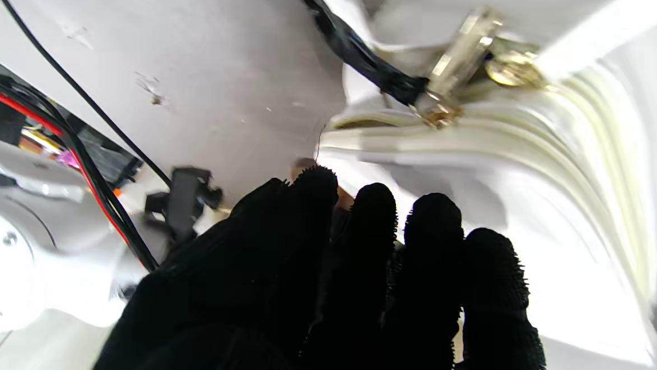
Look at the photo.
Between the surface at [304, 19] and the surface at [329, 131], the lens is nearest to the surface at [329, 131].
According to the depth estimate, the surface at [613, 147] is 10.8 centimeters from the camera.
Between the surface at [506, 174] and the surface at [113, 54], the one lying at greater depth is the surface at [113, 54].
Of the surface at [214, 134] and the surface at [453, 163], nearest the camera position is the surface at [453, 163].
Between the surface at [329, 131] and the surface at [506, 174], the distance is 8.9 centimeters.
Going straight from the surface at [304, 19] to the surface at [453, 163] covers 17.0 centimeters.
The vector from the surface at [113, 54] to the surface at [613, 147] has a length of 48.5 centimeters.
